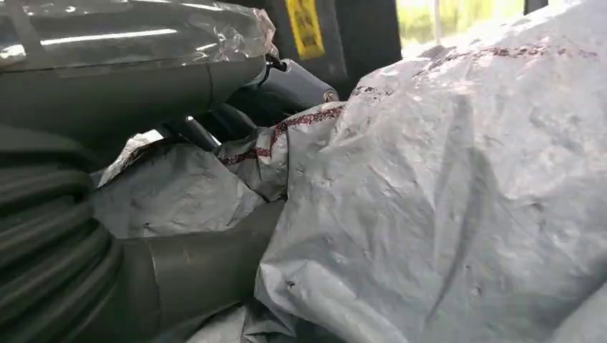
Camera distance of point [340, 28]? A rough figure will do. 260 millimetres
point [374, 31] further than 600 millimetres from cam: no
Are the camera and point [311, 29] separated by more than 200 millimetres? yes
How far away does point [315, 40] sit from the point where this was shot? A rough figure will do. 261 millimetres
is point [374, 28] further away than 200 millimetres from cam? yes
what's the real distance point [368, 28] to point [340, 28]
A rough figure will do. 25 millimetres
